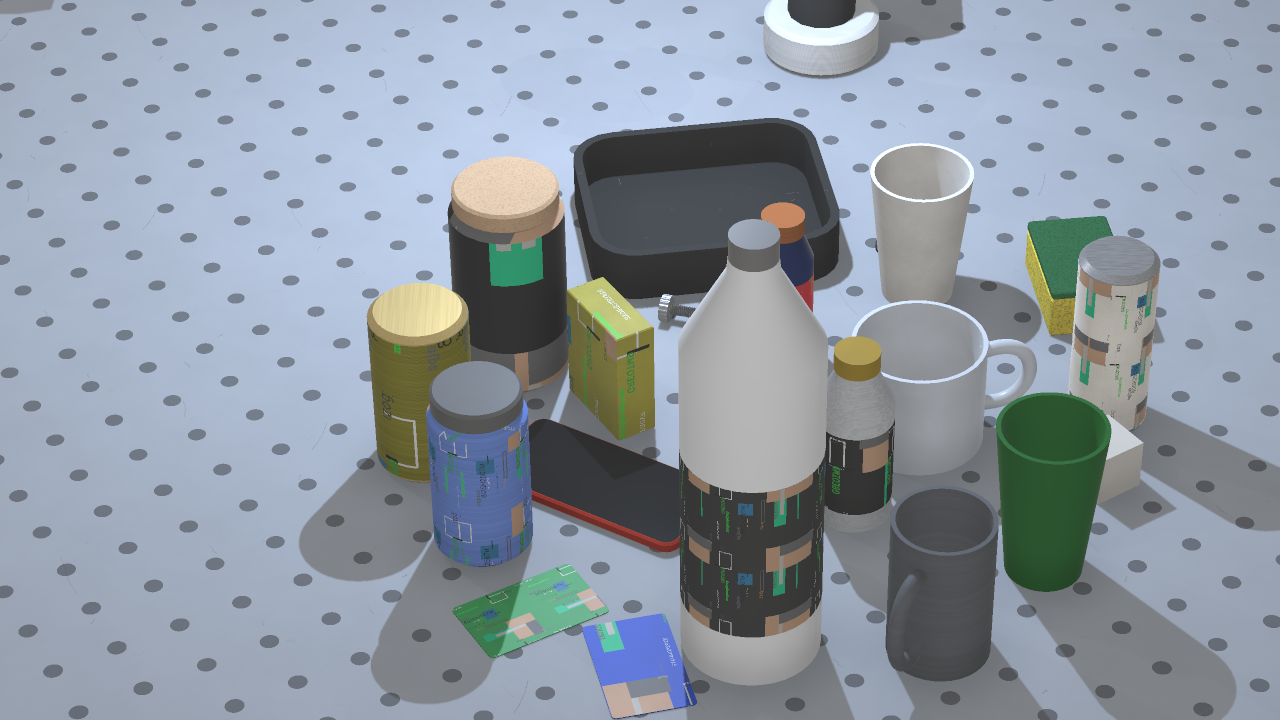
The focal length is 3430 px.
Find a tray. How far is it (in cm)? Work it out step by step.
Position in the image: (692, 199)
Edge pixels: (579, 220), (834, 195)
Apparent span = sqrt((834 - 579)^2 + (220 - 195)^2) = 256 px
Physical span ≈ 18.5 cm
Depth = focal length * physical span / apparent span = 3430 * 18.5 / 256 = 247.9 cm
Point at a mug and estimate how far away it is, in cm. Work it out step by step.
Position in the image: (939, 381)
Edge pixels: (930, 301), (975, 452)
Apparent span = sqrt((975 - 930)^2 + (452 - 301)^2) = 158 px
Physical span ≈ 10.6 cm
Depth = focal length * physical span / apparent span = 3430 * 10.6 / 158 = 230.1 cm
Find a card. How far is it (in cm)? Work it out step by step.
Position in the image: (530, 610)
Edge pixels: (471, 634), (589, 587)
Apparent span = sqrt((589 - 471)^2 + (634 - 587)^2) = 127 px
Physical span ≈ 8.4 cm
Depth = focal length * physical span / apparent span = 3430 * 8.4 / 127 = 226.9 cm
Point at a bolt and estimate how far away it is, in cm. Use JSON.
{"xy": [672, 309], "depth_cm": 240.5}
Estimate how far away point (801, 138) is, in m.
2.53
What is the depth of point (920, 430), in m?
2.25
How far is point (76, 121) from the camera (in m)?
2.62
